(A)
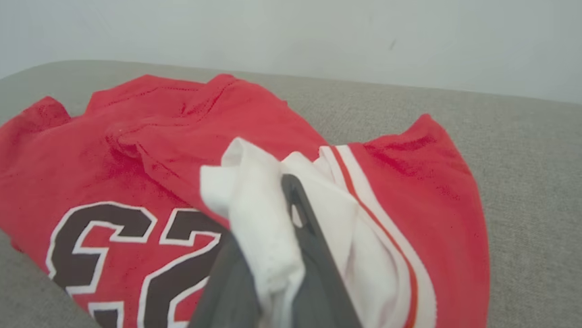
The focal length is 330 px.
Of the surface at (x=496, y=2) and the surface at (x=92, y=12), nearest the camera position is the surface at (x=496, y=2).
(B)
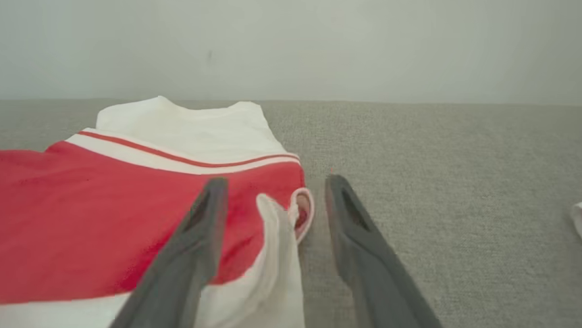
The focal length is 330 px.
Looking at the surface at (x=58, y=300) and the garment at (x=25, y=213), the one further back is the garment at (x=25, y=213).
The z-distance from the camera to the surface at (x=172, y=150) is 233 mm.
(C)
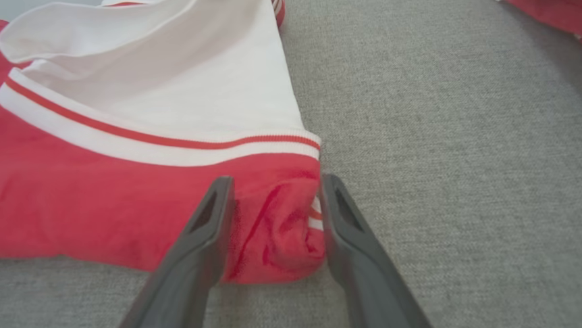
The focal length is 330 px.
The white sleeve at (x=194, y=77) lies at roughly 166 mm from the camera.
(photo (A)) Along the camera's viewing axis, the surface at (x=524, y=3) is 398 mm out.
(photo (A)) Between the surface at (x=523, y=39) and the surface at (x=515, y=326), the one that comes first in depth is the surface at (x=515, y=326).
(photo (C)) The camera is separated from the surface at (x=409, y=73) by 169 mm.
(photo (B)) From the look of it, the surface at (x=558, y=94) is 436 mm from the camera.
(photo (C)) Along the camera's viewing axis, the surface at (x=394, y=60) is 178 mm out.
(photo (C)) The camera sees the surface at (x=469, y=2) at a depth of 217 mm.
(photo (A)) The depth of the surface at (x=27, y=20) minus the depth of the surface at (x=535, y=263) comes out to 545 mm.
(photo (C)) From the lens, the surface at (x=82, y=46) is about 158 mm away.
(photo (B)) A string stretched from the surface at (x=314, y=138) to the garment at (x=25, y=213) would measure 182 mm.
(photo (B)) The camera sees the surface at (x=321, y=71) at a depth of 448 mm.
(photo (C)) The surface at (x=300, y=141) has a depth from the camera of 130 mm.
